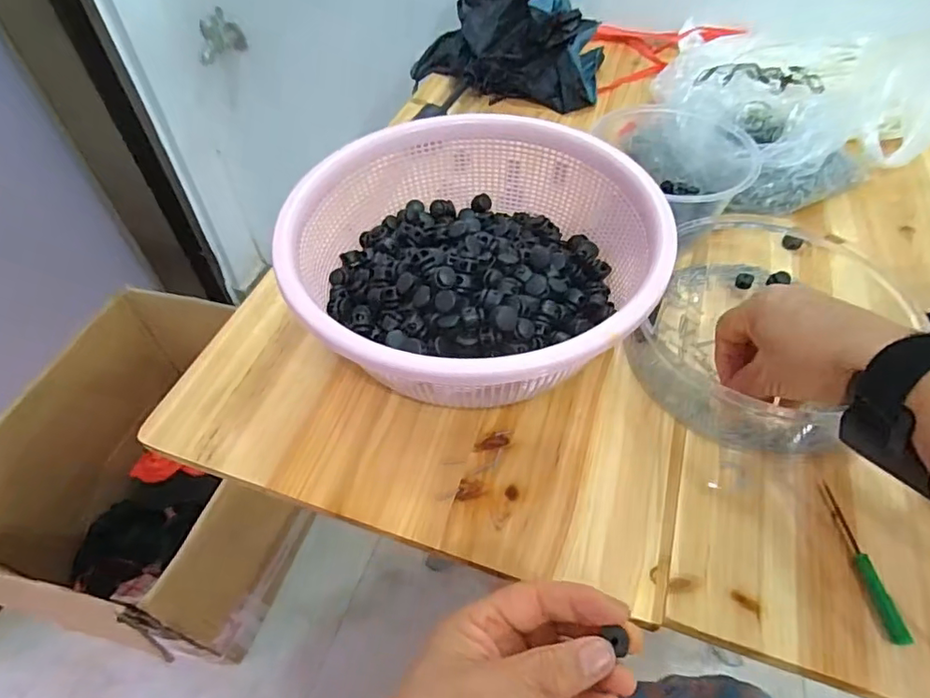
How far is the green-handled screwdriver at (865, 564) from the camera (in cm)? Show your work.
Edge pixels: (822, 480), (904, 645)
Actual span across the line of sight ≈ 11.3 cm
Span in pixels = sqrt((904 - 822)^2 + (645 - 480)^2) = 184 px
Focal length ≈ 560 px
Depth = focal length * actual span / span in pixels = 560 * 11.3 / 184 = 34.4 cm
